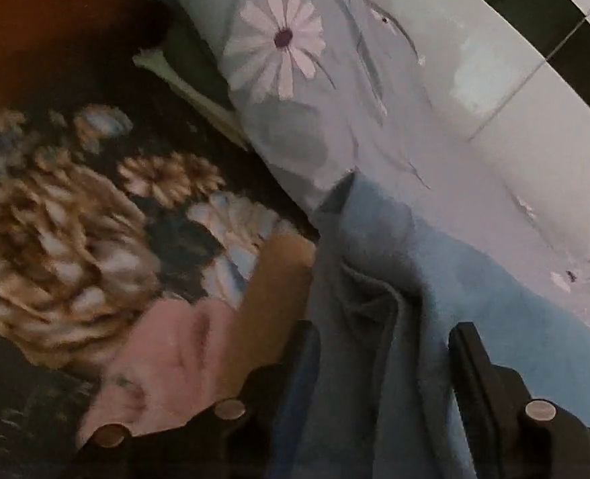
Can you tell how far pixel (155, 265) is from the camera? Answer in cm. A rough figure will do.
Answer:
40
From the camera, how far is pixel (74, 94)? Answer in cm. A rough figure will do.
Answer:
47
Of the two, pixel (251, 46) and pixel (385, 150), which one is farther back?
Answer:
pixel (385, 150)
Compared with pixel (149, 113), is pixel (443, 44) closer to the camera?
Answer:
No
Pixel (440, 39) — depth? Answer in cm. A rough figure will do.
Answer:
152
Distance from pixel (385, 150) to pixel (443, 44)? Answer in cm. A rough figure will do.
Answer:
114
